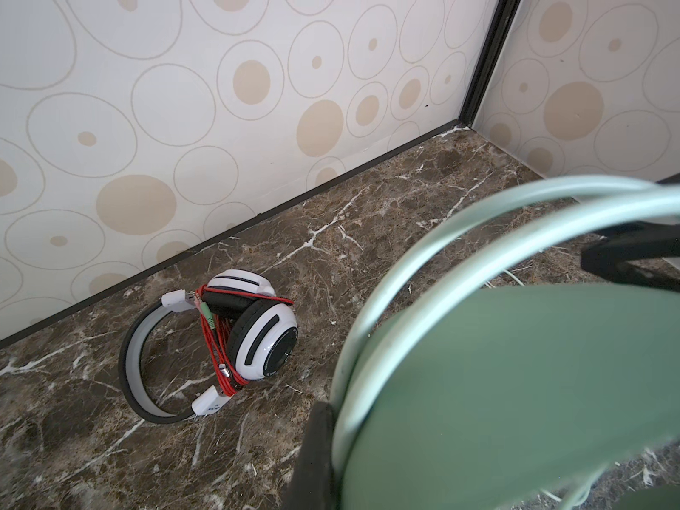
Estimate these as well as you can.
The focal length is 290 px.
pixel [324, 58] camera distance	18 inches
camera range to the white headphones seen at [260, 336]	13 inches
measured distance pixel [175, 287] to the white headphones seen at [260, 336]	9 inches
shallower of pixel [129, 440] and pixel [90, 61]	Pixel [90, 61]
